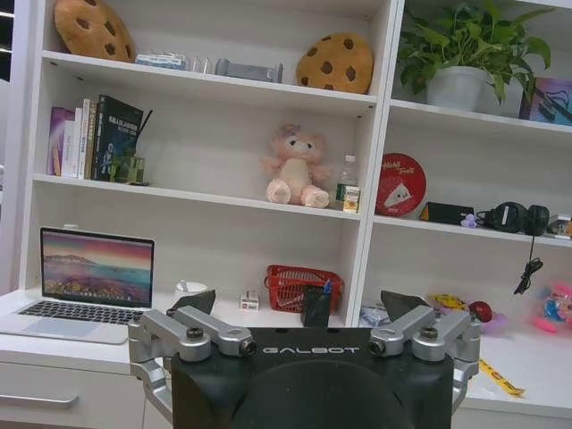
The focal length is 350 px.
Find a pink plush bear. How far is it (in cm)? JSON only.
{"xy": [295, 169], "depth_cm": 113.5}
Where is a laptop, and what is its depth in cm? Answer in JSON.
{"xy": [96, 274], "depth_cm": 93.9}
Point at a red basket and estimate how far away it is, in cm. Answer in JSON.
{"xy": [284, 281], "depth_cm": 110.2}
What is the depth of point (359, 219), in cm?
104.0
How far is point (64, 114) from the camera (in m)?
1.036
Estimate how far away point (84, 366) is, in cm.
69.9
